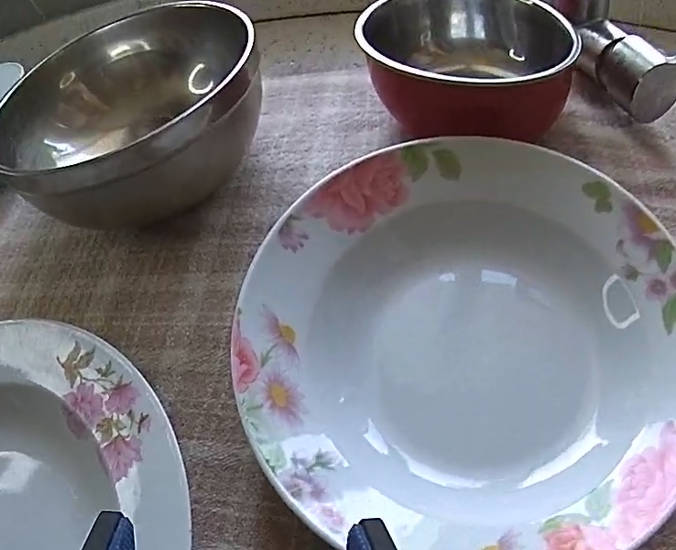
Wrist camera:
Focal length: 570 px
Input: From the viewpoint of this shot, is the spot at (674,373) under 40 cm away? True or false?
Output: True.
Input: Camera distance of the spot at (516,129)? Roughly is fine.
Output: 25 cm.
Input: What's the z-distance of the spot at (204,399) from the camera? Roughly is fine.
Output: 22 cm.
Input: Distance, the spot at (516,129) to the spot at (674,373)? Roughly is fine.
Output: 13 cm.
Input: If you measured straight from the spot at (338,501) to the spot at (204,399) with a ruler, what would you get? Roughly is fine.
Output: 8 cm.
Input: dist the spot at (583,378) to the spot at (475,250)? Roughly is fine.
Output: 7 cm.
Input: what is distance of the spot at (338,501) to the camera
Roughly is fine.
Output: 17 cm.
